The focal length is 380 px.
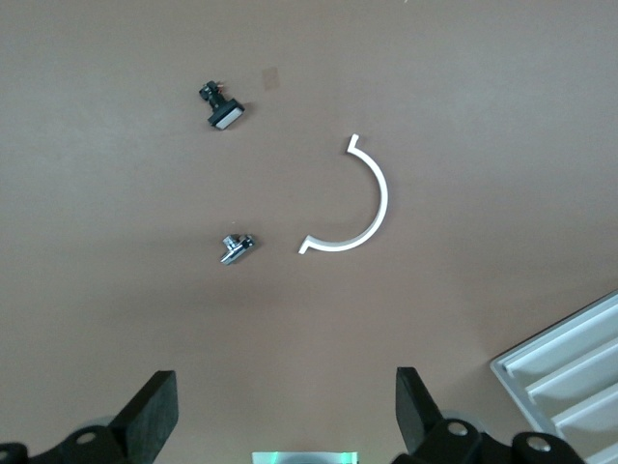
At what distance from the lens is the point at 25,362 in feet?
2.204

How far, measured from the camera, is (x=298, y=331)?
0.626 meters

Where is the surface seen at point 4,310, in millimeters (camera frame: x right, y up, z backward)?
(-541, -131, -653)

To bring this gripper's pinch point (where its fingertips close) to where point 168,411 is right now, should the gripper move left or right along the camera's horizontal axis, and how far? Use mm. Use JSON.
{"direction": "left", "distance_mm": 45}

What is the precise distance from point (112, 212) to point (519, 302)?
2.194 ft

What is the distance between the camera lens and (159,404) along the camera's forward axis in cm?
13.4

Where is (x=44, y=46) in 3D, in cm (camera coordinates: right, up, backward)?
(-40.0, 28.3, -55.7)

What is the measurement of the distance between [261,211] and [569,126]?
468 millimetres

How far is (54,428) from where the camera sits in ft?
2.289

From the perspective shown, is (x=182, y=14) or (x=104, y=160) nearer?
(x=182, y=14)

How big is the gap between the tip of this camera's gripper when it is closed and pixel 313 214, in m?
0.430

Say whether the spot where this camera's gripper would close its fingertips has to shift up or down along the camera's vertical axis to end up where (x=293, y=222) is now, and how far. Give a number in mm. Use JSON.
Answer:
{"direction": "up", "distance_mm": 83}

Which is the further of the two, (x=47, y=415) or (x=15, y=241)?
(x=47, y=415)

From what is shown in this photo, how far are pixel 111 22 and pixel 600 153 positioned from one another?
0.737m

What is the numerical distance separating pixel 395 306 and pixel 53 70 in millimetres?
643

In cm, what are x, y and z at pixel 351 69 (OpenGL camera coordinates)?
(5.6, 24.0, -53.6)

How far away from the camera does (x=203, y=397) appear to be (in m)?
0.664

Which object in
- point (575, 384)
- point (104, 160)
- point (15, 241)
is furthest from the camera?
point (15, 241)

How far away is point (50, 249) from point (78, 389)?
0.858ft

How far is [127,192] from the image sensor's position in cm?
59.5

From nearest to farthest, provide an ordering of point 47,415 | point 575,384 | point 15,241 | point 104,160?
point 575,384 < point 104,160 < point 15,241 < point 47,415

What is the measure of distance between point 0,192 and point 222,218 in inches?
14.65

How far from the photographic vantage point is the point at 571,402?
521 millimetres

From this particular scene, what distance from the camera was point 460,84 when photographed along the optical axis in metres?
0.531

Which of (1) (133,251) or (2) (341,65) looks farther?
(1) (133,251)

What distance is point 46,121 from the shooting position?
0.579m

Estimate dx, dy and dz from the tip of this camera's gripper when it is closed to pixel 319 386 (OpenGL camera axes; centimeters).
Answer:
(2.3, -19.6, -48.0)
